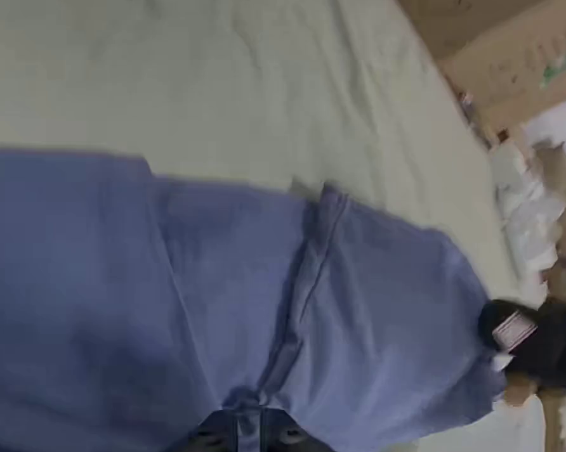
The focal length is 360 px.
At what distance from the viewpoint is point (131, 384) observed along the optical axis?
11.4cm

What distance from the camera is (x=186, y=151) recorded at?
0.553ft

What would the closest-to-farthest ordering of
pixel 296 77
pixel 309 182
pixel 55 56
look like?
1. pixel 55 56
2. pixel 309 182
3. pixel 296 77

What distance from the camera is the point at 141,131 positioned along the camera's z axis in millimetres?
155

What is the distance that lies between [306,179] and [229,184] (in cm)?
6.3

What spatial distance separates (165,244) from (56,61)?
102mm

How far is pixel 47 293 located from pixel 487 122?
3.895ft

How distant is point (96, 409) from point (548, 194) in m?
0.955

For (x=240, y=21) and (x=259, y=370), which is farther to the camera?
(x=240, y=21)

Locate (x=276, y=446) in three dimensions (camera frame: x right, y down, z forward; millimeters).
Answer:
(-1, 54, 77)

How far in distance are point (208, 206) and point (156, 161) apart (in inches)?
1.23

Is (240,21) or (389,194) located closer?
(240,21)

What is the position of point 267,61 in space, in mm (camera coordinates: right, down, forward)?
(-9, -118, 243)

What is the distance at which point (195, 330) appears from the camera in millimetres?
135

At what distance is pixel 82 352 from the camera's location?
0.352 ft

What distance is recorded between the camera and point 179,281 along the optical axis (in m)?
0.138

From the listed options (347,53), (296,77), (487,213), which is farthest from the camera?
(487,213)

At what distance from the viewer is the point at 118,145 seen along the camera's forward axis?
0.144 meters

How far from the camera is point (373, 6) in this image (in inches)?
20.96

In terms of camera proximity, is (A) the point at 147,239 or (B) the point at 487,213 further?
(B) the point at 487,213

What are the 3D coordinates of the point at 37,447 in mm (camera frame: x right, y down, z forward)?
(-81, 72, 85)

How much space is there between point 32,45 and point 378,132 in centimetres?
28.2

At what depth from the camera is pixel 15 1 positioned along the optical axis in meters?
0.126
